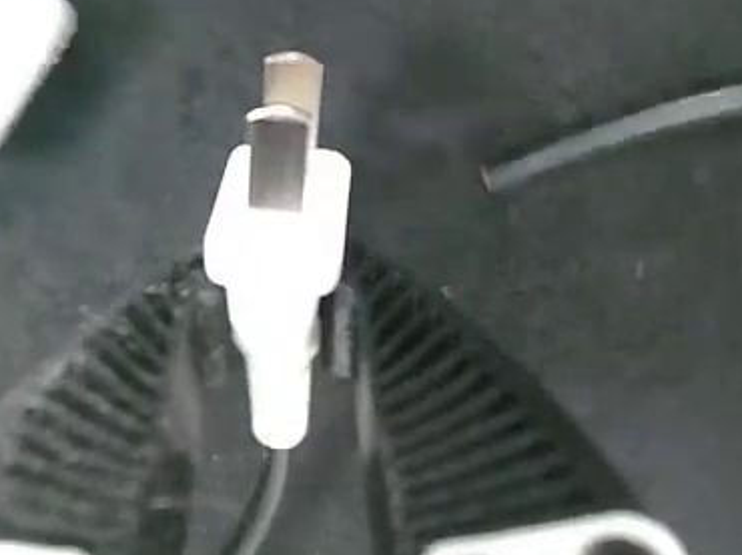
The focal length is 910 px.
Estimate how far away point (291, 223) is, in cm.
11.5
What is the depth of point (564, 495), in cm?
8.6
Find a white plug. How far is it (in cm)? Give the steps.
Position in the image: (279, 219)
Opposite edges: (207, 233), (341, 263)
Size in pixels = sqrt((341 - 207)^2 + (263 - 233)^2) = 137 px
True size: about 1.8 cm
Depth = focal length * true size / size in pixels = 910 * 1.8 / 137 = 12.0 cm
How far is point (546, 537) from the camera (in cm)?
7.9
